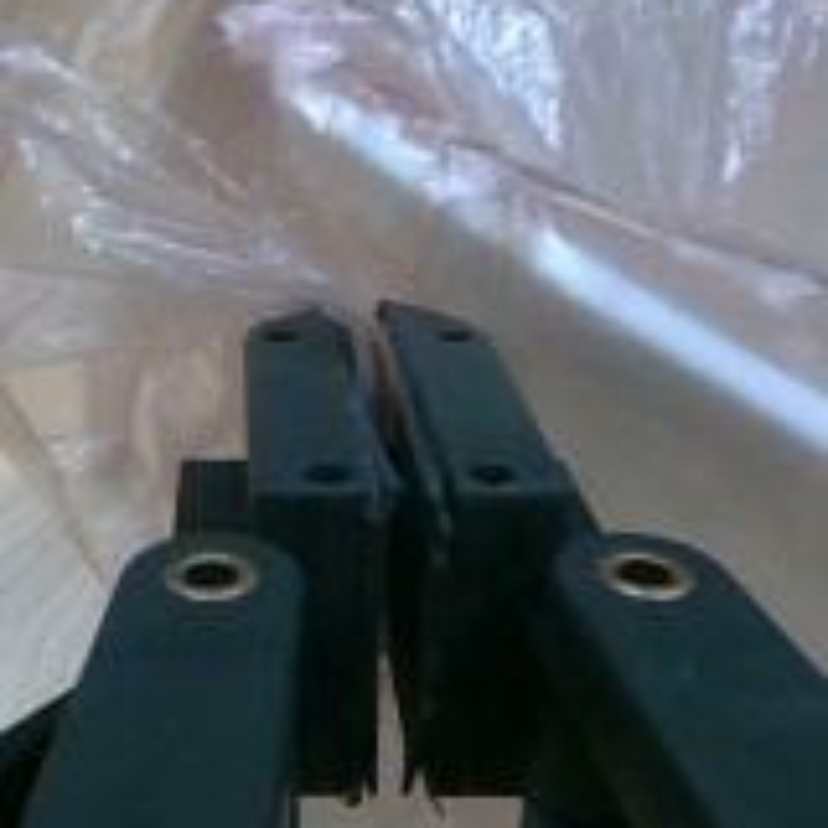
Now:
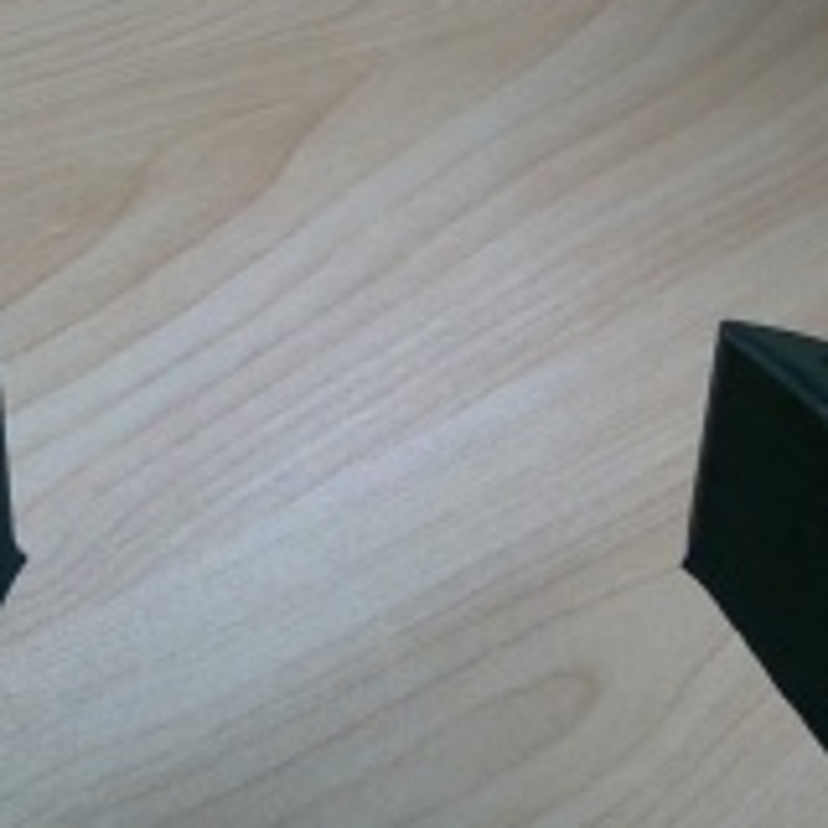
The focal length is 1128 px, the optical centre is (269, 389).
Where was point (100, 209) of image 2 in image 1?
out of view
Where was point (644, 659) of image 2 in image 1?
out of view
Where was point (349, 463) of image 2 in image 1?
out of view
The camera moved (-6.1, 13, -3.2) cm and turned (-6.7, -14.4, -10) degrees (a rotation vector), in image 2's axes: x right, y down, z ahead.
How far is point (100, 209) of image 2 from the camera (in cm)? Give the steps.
Same point in image 1: out of view, so can't triangulate
Depth by eye: about 22.0 cm
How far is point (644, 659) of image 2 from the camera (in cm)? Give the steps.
Same point in image 1: out of view, so can't triangulate
Depth by eye: about 16.5 cm
